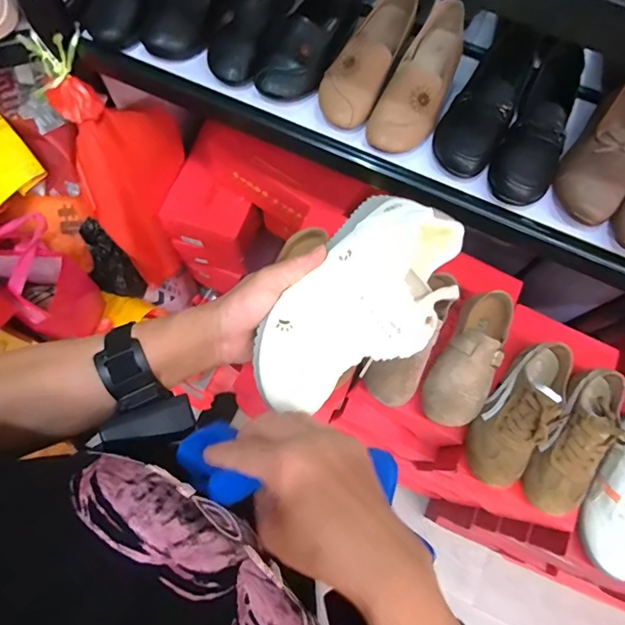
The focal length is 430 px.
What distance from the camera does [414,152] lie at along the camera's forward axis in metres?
0.60

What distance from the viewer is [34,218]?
829mm

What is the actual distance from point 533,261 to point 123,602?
3.686 ft

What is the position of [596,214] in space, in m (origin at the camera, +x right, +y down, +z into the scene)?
(0.366, -0.126, 0.548)

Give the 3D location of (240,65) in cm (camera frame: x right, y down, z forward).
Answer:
(-10.4, -35.4, 61.0)

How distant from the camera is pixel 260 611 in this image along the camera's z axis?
215 mm

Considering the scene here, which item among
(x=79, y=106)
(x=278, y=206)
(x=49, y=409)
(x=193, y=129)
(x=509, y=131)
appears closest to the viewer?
(x=49, y=409)

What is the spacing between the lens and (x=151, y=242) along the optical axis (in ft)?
3.13

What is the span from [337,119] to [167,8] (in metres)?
0.29

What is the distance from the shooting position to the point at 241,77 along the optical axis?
0.62m

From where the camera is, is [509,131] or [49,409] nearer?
[49,409]

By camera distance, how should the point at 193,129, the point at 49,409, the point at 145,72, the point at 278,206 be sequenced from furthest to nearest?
the point at 193,129 > the point at 278,206 > the point at 145,72 > the point at 49,409

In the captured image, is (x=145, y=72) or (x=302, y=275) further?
(x=145, y=72)

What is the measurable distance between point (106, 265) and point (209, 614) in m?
0.89

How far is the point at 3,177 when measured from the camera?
2.717 feet

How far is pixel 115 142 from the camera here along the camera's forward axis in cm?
77.4

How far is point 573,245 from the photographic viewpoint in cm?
59.2

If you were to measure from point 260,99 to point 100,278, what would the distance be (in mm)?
588

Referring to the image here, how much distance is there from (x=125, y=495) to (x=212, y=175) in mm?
850

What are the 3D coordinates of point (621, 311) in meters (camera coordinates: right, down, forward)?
(0.469, -0.001, 0.647)

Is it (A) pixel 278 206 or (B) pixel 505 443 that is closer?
(B) pixel 505 443

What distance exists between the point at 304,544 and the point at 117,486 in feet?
0.34

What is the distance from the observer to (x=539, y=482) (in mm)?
594
